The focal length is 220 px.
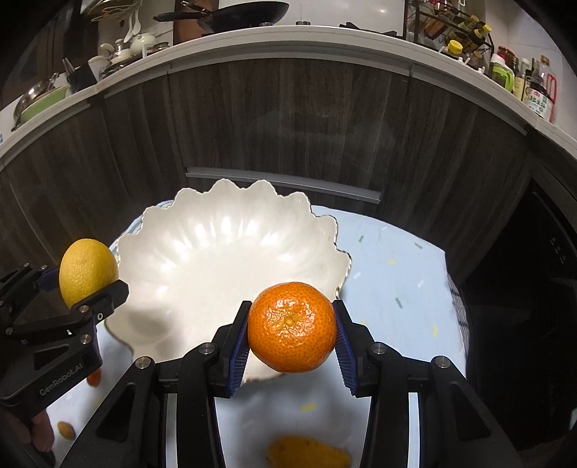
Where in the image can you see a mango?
(308, 451)

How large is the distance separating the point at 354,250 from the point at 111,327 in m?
0.324

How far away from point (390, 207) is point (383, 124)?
231 millimetres

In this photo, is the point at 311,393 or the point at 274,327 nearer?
the point at 274,327

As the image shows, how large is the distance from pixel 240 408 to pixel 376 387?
18.1 cm

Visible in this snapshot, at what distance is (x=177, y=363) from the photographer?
6.6cm

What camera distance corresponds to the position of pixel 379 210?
56.7cm

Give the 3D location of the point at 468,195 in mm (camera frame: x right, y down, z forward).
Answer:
(473, -140, 443)

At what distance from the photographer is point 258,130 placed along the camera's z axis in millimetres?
487

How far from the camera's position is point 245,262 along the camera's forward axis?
11.63 inches

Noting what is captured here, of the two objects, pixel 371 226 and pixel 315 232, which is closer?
pixel 315 232

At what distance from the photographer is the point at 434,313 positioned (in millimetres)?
239

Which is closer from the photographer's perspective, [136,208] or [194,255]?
[194,255]

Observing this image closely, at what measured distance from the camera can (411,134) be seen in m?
0.398

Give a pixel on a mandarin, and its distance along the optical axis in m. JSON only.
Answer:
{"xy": [291, 325], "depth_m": 0.088}

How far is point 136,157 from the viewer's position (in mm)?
611

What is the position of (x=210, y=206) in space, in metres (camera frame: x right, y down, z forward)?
(-0.122, -0.062, 0.315)

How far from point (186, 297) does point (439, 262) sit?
364 millimetres

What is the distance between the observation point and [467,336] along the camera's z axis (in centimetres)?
21.6
